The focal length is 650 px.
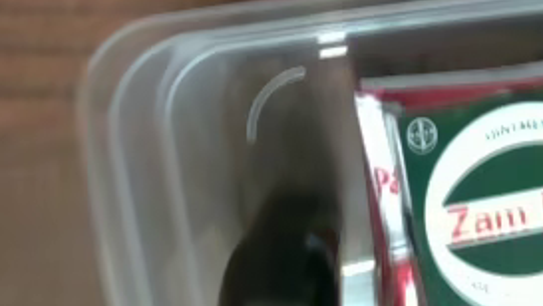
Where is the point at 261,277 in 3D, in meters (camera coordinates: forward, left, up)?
(0.162, 0.002, -0.031)

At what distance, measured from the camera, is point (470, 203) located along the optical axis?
0.161 metres

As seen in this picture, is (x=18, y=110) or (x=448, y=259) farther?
(x=18, y=110)

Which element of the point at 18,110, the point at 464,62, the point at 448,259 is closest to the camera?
the point at 448,259

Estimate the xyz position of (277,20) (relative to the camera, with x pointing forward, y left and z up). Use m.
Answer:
(0.229, -0.003, 0.045)

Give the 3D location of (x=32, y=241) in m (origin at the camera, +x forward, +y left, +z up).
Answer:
(0.251, 0.088, -0.034)

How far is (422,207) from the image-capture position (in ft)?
0.532

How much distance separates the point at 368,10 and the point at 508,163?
0.087 m

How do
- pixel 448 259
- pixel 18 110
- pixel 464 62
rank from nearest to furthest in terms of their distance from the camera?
pixel 448 259, pixel 464 62, pixel 18 110

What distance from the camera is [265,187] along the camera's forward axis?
23.8cm

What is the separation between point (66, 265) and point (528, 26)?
0.189 m

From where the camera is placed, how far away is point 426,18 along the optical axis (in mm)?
222

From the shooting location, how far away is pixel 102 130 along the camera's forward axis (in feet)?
0.794

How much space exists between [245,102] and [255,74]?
1.0cm

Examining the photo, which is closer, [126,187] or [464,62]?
[464,62]

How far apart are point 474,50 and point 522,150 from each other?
73 millimetres

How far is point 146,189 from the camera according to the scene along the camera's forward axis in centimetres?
24.3

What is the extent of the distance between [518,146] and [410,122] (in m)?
0.028

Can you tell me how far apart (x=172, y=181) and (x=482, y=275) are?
12.2cm

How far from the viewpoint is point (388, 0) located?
223mm

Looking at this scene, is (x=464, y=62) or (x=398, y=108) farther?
(x=464, y=62)

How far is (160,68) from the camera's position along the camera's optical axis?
23.6 centimetres

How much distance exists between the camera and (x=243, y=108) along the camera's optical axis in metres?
0.235
